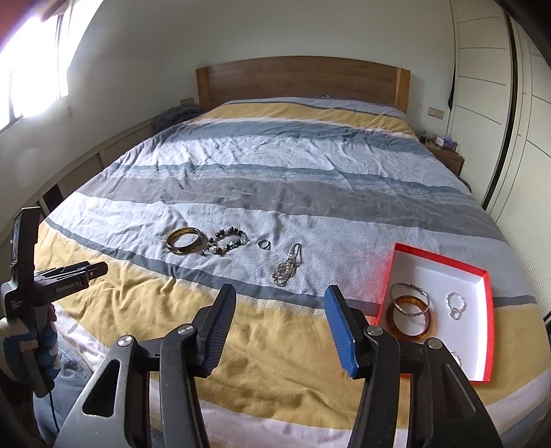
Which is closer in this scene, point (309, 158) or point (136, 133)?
point (309, 158)

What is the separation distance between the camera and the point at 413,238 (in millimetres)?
371

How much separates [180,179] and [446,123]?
7.150ft

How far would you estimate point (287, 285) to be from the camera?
31.7cm

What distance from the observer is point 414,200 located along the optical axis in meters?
0.48

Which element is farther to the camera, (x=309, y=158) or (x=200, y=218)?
(x=309, y=158)

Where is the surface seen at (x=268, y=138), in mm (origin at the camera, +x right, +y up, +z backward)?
(-53, 429, -879)

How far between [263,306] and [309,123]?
1106 millimetres

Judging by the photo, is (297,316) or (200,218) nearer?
(297,316)

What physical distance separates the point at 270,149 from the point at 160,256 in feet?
1.97

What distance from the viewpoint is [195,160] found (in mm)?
729

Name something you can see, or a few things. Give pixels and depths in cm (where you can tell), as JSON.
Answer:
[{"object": "silver chain", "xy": [288, 265]}, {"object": "beaded bracelet", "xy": [226, 240]}, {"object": "brown bangle", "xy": [184, 240]}, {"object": "amber bangle", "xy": [410, 321]}, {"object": "red-rimmed white tray", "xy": [480, 341]}, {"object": "wooden headboard", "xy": [303, 81], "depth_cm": 139.9}]

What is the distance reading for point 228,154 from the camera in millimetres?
750

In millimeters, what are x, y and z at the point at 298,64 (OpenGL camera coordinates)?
(143, 1381, -1310)

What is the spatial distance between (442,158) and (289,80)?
4.557 ft

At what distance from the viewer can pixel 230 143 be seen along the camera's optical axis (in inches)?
33.67

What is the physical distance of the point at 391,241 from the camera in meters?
0.37

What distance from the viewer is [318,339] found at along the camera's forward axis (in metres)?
0.25
